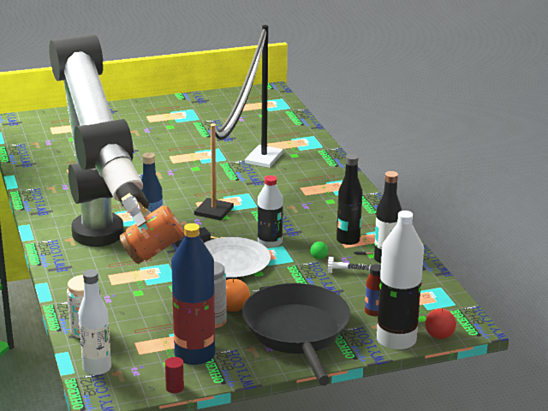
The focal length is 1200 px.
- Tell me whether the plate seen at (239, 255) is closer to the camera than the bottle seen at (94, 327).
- No
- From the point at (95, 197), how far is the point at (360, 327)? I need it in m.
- 0.74 m
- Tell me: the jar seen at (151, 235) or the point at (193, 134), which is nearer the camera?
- The jar seen at (151, 235)
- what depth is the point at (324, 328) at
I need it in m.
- 2.67 m
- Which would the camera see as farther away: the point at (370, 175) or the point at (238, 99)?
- The point at (370, 175)
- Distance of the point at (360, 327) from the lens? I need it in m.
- 2.68 m
